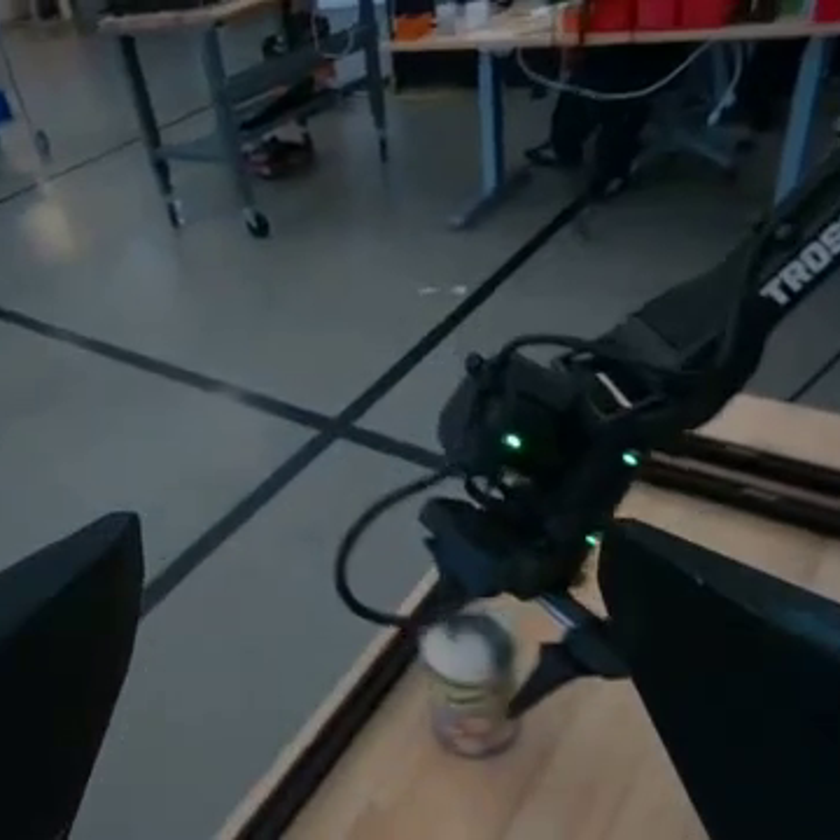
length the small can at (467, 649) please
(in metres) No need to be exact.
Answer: 0.11 m, roughly.
